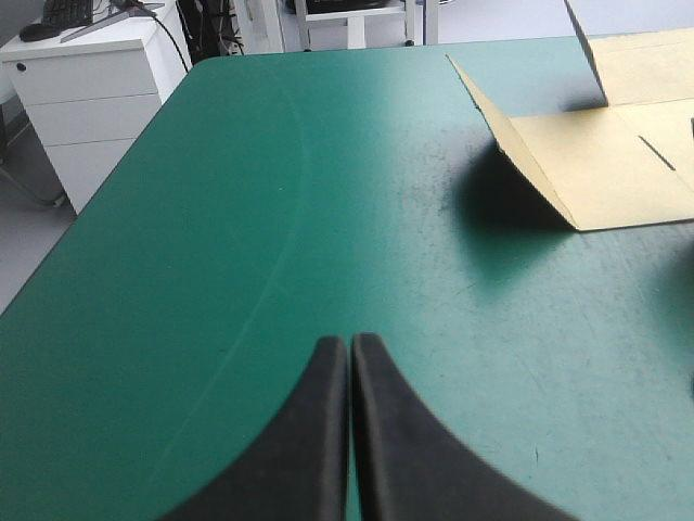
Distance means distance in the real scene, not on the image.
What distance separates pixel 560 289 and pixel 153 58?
4.698 ft

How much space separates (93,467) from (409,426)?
272 mm

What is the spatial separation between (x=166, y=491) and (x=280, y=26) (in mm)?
1895

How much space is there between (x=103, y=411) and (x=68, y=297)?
115 mm

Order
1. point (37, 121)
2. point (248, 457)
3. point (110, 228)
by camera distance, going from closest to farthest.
point (248, 457), point (110, 228), point (37, 121)

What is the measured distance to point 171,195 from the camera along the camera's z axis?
1.604 ft

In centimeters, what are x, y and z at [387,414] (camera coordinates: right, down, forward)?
(0.7, 2.8, 8.3)

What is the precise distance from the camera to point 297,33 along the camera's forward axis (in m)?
2.88

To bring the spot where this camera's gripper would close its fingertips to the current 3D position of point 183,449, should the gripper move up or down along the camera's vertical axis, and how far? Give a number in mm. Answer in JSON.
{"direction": "down", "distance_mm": 86}

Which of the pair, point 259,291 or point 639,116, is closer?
point 259,291

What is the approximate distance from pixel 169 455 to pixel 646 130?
479 millimetres

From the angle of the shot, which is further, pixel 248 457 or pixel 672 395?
pixel 672 395

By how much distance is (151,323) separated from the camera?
368 millimetres

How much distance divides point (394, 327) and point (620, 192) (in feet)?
0.75

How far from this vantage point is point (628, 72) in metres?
0.60

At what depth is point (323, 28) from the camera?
9.411 feet

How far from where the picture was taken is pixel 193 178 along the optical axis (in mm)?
509

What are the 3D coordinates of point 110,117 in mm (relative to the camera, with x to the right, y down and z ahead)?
(-677, -338, 1573)

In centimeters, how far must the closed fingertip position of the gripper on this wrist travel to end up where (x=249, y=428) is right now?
20.2

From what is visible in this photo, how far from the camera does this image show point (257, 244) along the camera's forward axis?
424mm

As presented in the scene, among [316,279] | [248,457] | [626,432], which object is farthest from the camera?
[316,279]

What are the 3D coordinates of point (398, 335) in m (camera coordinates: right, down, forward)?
(0.035, 0.065, 0.340)

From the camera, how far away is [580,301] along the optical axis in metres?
0.35

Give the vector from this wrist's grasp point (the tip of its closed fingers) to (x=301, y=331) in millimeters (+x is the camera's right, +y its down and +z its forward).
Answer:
(-28, 32, 229)

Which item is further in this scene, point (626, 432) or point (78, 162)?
point (78, 162)

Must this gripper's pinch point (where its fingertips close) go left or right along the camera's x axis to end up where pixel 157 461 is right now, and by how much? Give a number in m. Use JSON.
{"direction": "left", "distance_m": 0.100}

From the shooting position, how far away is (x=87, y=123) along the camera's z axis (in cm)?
157.8
